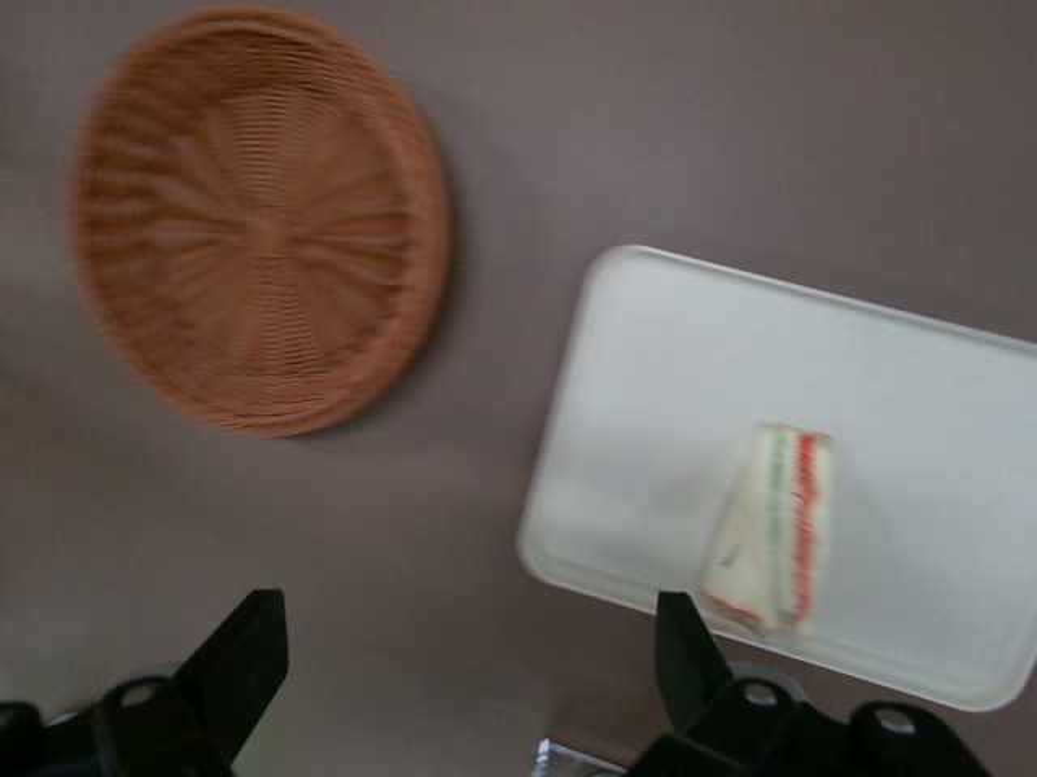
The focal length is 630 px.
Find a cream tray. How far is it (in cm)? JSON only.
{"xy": [908, 390], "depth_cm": 43.3}
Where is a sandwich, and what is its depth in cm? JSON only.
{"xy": [776, 531], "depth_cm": 46.1}
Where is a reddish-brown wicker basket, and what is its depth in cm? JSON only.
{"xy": [261, 219], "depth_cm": 47.9}
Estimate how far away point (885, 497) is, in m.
0.447
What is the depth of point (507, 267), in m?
0.465
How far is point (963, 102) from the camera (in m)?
0.400
